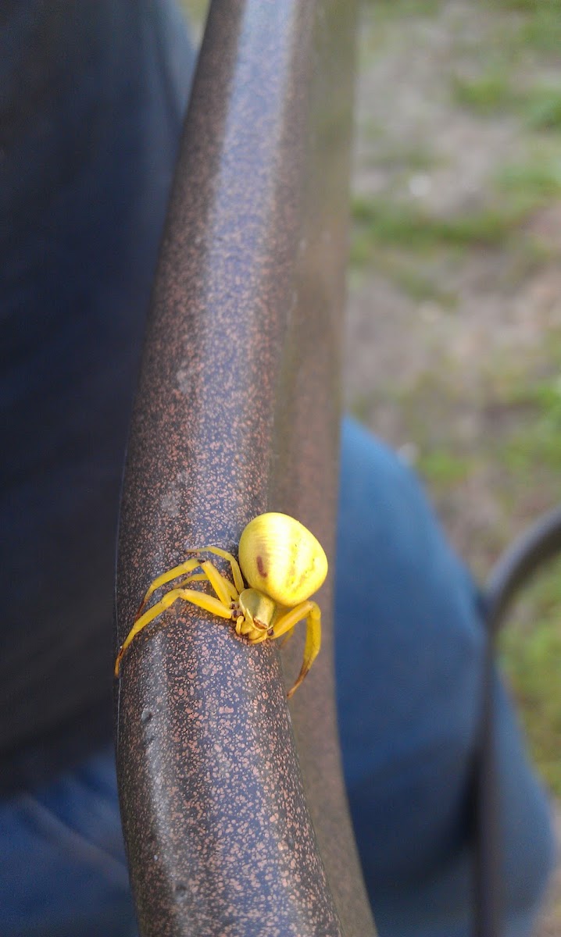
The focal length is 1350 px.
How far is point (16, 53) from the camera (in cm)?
14.7
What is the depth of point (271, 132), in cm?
14.0
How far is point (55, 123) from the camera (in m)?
0.156
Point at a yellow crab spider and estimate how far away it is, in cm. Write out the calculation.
Position in the image: (268, 589)
Edge pixels: (137, 613), (326, 570)
Size in pixels = sqrt((326 - 137)**2 + (613 - 570)**2) = 194 px
Actual size ~ 1.8 cm
Distance = focal length * actual size / size in pixels = 1350 * 1.8 / 194 = 12.5 cm
